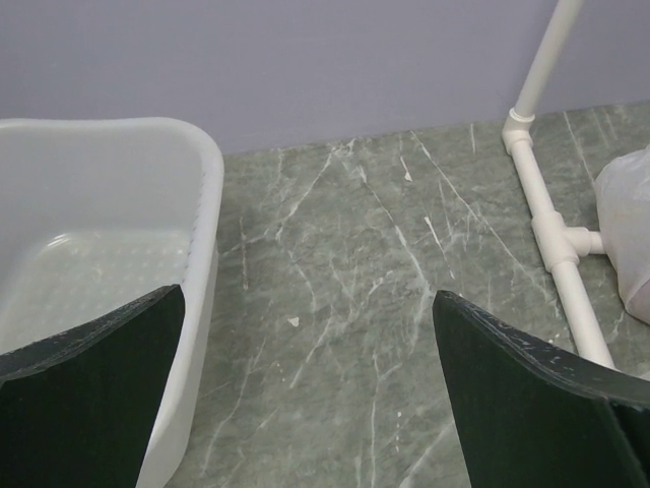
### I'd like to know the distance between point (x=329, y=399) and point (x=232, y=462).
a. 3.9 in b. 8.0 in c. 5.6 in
a

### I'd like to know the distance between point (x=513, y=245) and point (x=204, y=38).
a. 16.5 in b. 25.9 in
a

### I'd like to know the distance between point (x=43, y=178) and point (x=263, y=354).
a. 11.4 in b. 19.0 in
a

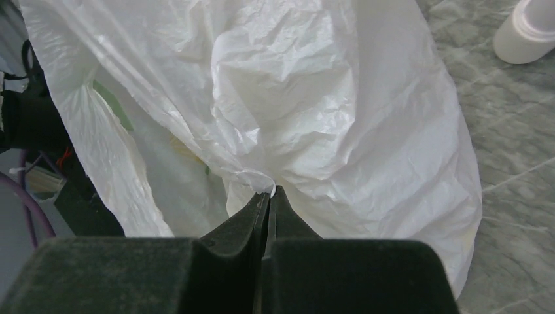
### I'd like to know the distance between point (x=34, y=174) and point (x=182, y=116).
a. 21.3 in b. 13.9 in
b

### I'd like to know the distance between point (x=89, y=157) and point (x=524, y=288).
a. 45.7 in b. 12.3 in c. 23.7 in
b

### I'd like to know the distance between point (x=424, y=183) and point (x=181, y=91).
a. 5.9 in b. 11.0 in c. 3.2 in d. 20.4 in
a

